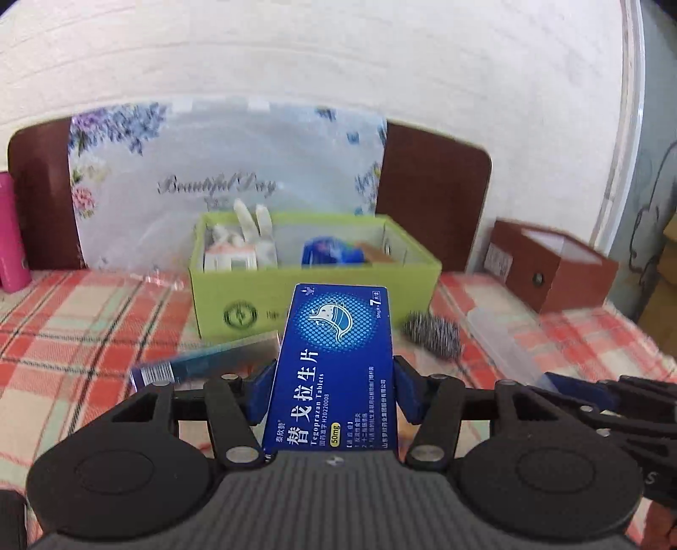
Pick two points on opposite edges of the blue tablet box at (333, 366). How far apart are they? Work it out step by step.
Real size ≈ 5.1 cm
Edge pixels: (276, 369), (392, 364)
Apparent size = √((392 - 276)² + (369 - 364)²) = 116 px
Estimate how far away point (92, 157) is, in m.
0.325
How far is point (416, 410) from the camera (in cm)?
10.0
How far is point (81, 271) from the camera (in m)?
0.388
